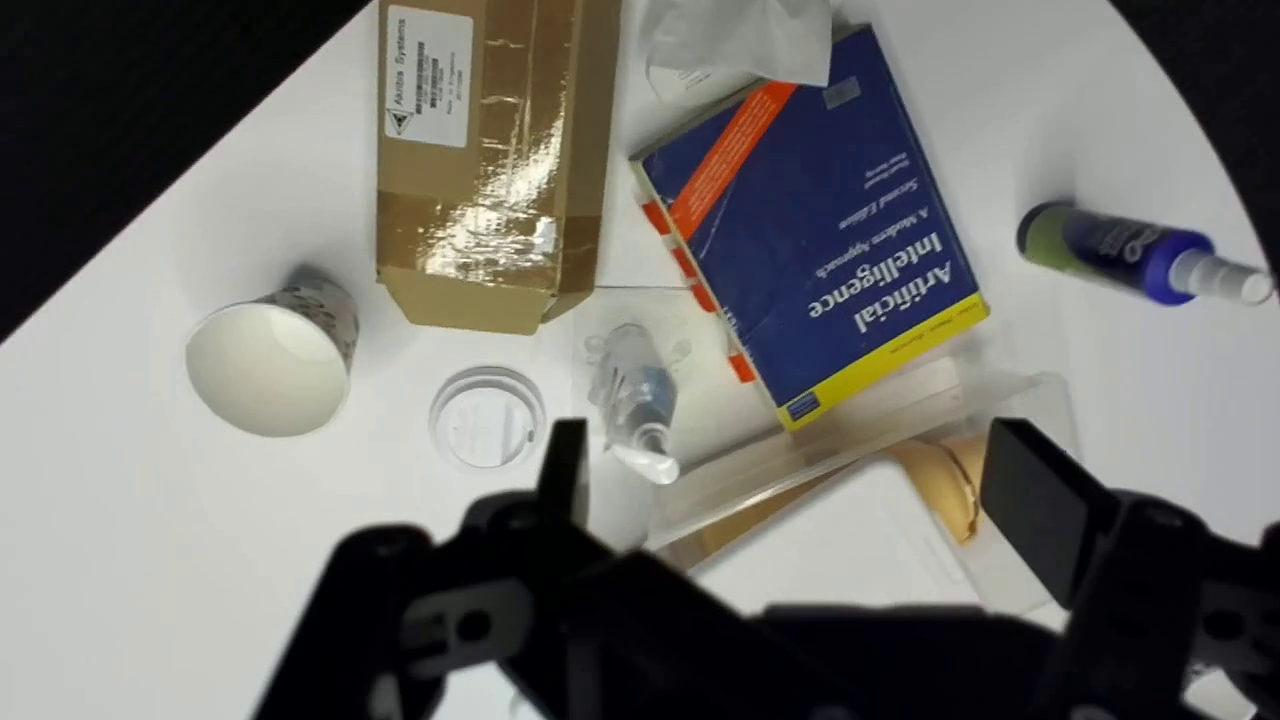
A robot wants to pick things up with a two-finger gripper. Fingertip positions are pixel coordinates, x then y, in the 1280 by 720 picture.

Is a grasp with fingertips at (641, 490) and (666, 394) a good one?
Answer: Yes

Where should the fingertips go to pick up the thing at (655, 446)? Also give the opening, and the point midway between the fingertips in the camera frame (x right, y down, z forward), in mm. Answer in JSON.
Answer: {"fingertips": [[594, 451], [681, 418]], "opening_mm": 57, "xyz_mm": [-5, 44, 454]}

